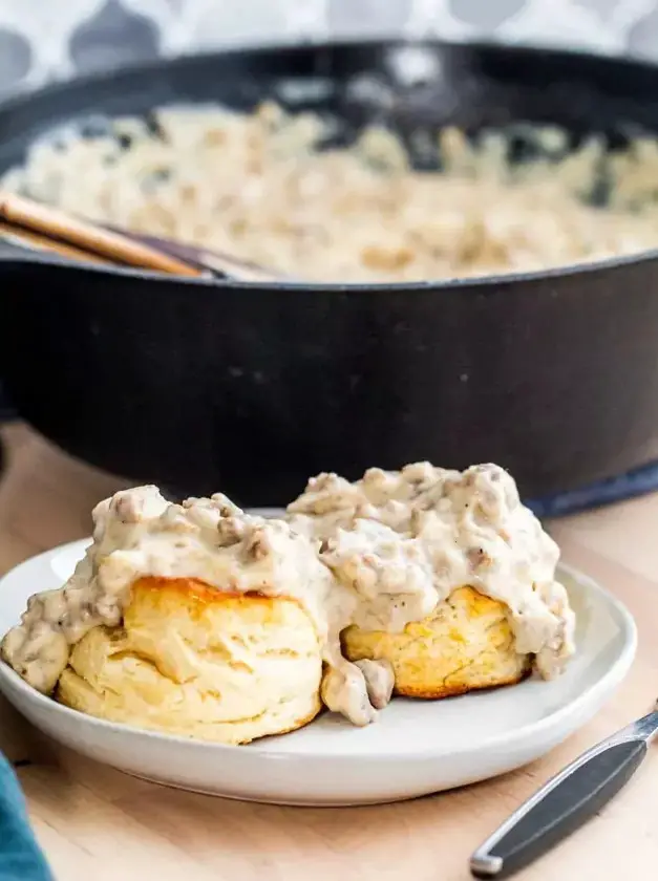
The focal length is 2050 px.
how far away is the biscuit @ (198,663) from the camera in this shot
20.9 inches
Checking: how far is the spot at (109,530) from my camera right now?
21.6 inches
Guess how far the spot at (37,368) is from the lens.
27.6 inches
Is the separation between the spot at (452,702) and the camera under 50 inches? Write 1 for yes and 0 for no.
1
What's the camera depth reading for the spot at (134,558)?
21.0 inches
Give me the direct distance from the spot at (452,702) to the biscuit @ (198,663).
3.0 inches
